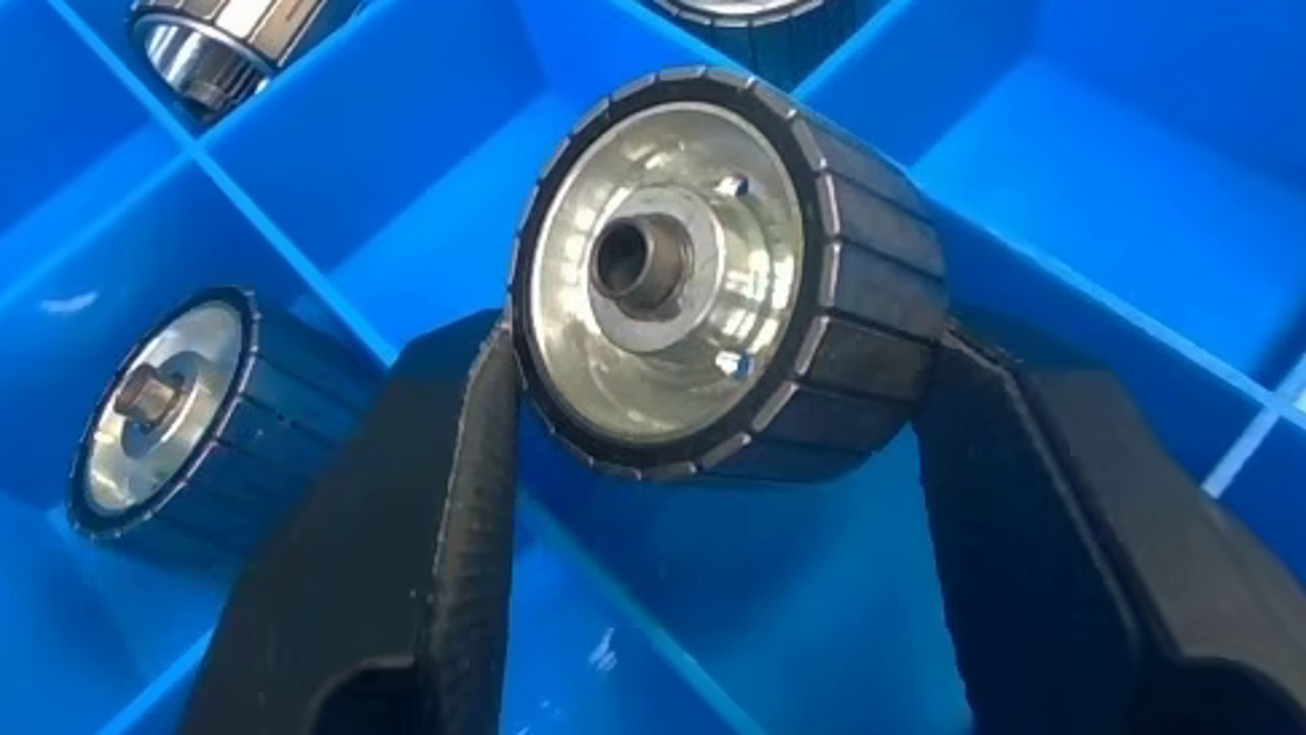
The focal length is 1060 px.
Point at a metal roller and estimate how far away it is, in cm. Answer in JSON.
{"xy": [725, 293], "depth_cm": 9.1}
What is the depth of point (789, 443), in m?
0.09
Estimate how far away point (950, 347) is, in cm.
9.2
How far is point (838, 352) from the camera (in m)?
0.09
